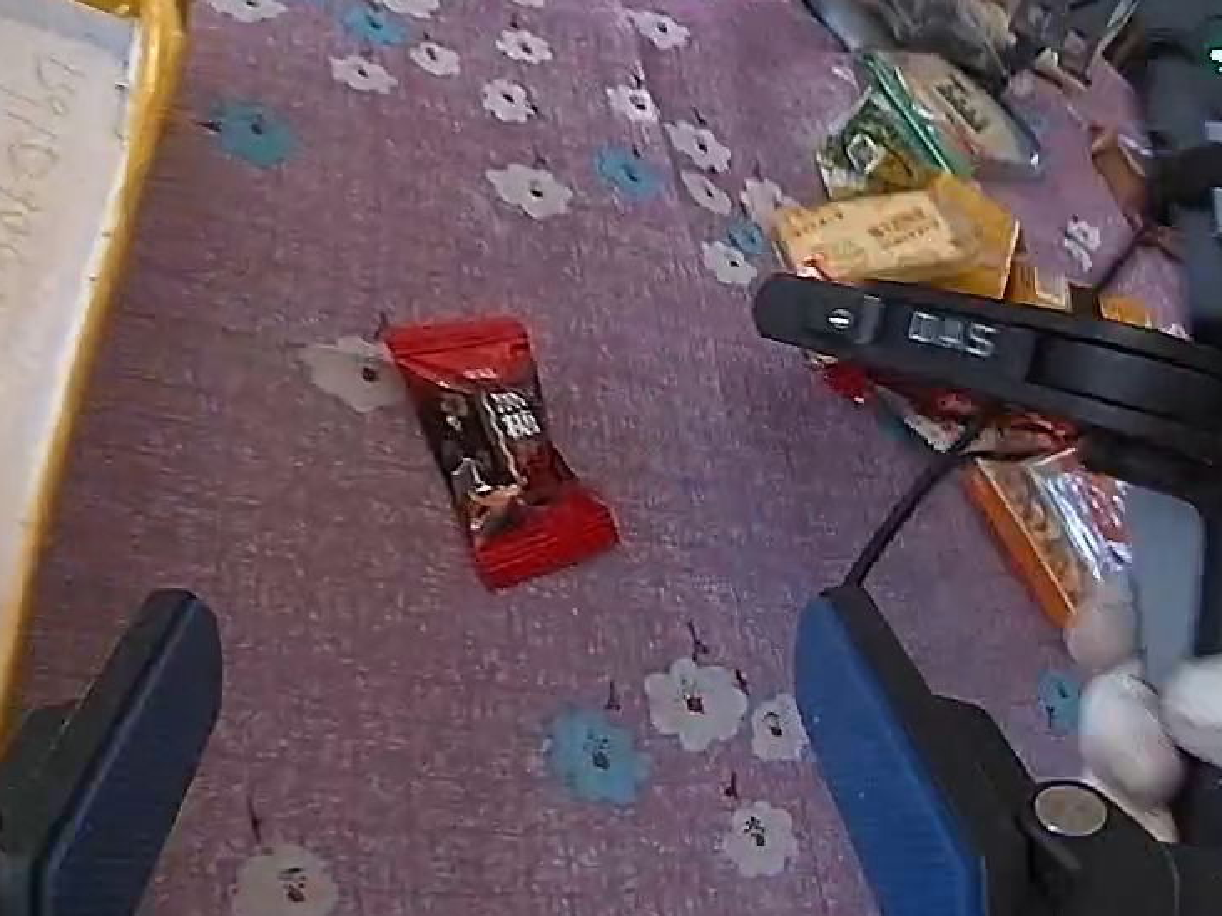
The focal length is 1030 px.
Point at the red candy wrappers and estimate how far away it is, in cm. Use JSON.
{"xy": [500, 443], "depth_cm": 23.4}
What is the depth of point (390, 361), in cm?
24.6
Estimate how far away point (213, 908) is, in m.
0.150
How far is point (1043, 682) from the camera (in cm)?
26.7
